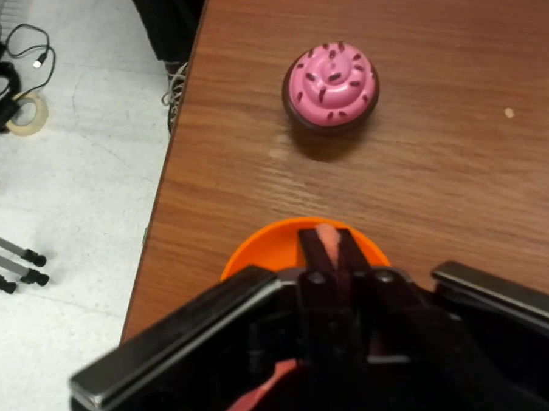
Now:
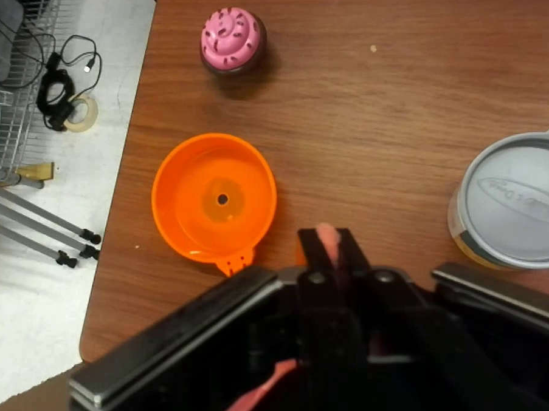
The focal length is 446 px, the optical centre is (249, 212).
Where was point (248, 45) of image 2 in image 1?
[363, 97]
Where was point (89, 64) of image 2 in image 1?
[40, 59]
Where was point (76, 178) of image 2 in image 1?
[19, 189]
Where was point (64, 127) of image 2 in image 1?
[6, 129]
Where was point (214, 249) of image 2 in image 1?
hidden
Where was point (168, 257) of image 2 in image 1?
hidden
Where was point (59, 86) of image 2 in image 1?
[3, 81]
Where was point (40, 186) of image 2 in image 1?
out of view
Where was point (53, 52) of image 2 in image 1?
out of view
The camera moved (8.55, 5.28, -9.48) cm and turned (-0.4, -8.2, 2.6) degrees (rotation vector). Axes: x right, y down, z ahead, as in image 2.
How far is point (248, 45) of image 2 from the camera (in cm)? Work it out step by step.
Match in image 1: (363, 97)
Lens distortion: small
Without the rotation = (363, 97) rotated by (0.4, 8.2, -2.6) degrees = (429, 81)
Shift in x = 429 − 248 = 181 px
Pixels from centre = 429 − 249 = 180 px
Depth = (focal length × move right − pixels from centre × move ahead) / shift = (446 × 8.55 − 180 × (-9.48)) / 181 = (3813.3 − (-1706.4)) / 181 = 5519.7 / 181 = 30.5 cm
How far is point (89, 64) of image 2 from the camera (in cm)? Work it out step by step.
Match in image 1: (40, 59)
Lens distortion: small
Without the rotation = (40, 59) rotated by (0.4, 8.2, -2.6) degrees = (107, 72)
Shift in x = 107 − 89 = 18 px
Pixels from centre = 107 − 249 = -142 px
Depth = (focal length × move right − pixels from centre × move ahead) / shift = (446 × 8.55 − (-142) × (-9.48)) / 18 = (3813.3 − 1346.16) / 18 = 2467.14 / 18 = 137.1 cm
